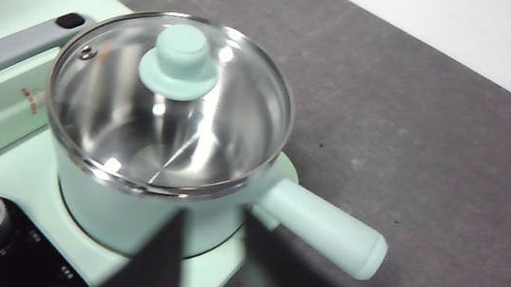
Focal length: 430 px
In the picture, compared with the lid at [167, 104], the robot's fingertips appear lower.
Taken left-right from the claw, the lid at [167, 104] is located 1 inch left.
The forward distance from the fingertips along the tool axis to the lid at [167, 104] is 6 inches.
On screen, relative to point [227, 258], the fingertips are higher.
